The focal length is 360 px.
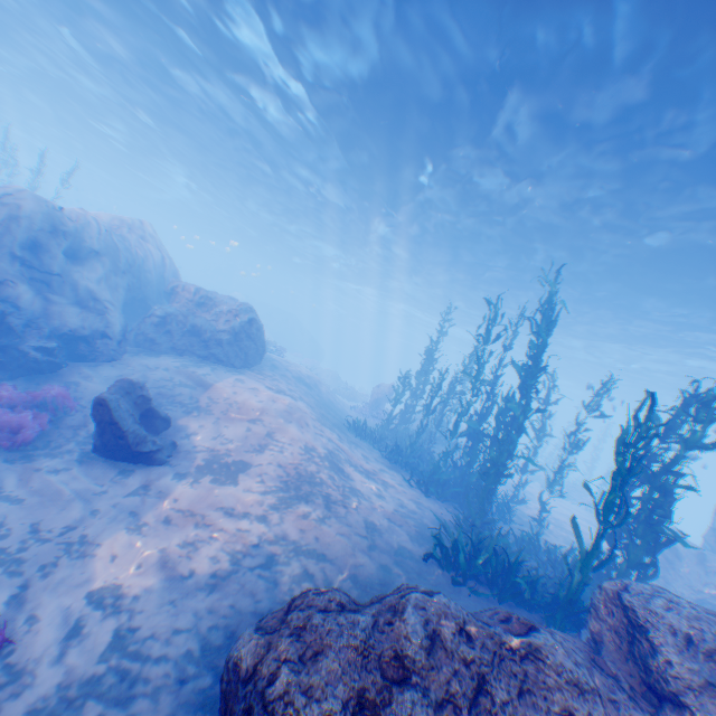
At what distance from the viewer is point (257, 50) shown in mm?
13922

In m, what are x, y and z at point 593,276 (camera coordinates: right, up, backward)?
(13.02, 4.49, -19.80)

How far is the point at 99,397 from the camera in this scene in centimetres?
736

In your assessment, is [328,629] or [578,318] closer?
[328,629]

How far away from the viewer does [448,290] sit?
32625 millimetres

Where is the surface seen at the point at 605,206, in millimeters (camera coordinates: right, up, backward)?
(9842, 6021, -14219)

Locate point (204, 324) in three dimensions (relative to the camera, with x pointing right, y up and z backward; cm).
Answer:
(-633, 136, -1474)

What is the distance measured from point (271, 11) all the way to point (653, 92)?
11917 mm

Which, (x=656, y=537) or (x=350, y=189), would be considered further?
(x=350, y=189)

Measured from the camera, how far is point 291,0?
37.0 ft

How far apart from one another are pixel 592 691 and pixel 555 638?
0.54 meters

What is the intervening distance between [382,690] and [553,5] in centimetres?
1331

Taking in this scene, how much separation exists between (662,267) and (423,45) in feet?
47.0

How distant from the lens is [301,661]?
3.18 metres

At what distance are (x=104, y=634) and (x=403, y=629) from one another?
13.4 feet

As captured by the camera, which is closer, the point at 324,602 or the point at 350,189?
the point at 324,602

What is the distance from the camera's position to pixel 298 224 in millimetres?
32219

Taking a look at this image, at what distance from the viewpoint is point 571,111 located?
10953 mm

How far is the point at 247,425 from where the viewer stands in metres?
10.2

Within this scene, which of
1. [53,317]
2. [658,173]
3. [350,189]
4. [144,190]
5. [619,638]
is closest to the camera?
[619,638]

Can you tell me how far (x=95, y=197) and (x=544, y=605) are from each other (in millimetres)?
85140

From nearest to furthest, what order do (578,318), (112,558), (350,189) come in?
1. (112,558)
2. (350,189)
3. (578,318)

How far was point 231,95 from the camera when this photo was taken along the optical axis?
57.4 feet
